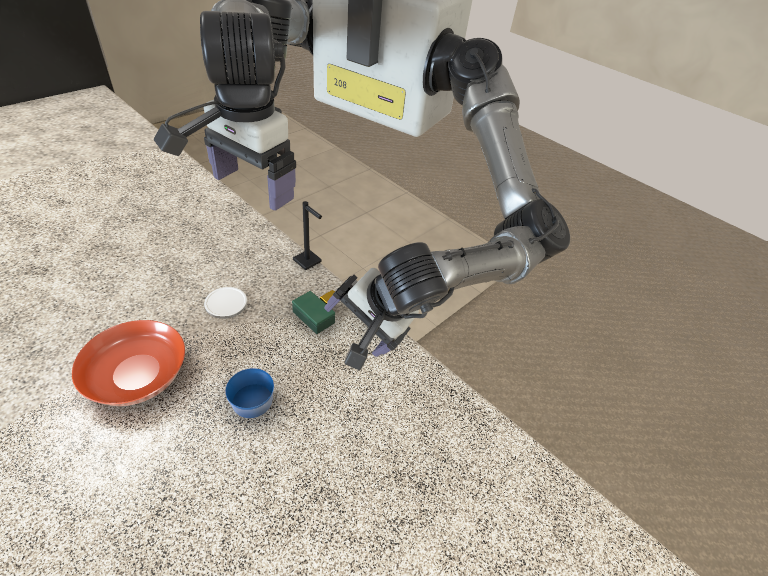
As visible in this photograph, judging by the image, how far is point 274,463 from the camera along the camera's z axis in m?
0.942

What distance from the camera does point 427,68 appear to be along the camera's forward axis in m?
0.961

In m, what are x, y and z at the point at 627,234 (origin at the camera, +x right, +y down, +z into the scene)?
(1.642, -0.361, 3.225)

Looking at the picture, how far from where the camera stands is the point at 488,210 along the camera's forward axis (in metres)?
3.281

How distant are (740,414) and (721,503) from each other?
52.7 centimetres

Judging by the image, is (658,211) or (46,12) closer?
(46,12)

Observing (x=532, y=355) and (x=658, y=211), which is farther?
(x=658, y=211)

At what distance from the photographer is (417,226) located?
3062mm

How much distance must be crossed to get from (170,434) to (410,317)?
619 millimetres

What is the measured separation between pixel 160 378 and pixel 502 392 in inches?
63.36

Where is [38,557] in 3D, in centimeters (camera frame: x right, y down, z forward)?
(-57.4, 44.8, 79.5)

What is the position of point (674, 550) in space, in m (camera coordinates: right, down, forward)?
(1.093, 0.987, 1.800)

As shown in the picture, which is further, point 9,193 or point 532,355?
point 532,355

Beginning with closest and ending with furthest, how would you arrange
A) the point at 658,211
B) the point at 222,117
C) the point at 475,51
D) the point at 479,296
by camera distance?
the point at 222,117
the point at 475,51
the point at 479,296
the point at 658,211

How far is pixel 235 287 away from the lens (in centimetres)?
126.9

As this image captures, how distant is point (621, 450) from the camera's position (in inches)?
81.73

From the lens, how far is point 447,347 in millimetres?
2396

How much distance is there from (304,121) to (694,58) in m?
4.102

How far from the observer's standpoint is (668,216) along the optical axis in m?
3.428

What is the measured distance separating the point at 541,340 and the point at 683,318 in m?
0.900

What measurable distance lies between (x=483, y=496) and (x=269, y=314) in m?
0.655

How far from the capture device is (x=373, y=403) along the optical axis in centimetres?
105.7

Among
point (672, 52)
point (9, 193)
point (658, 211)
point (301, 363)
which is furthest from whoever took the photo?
point (672, 52)
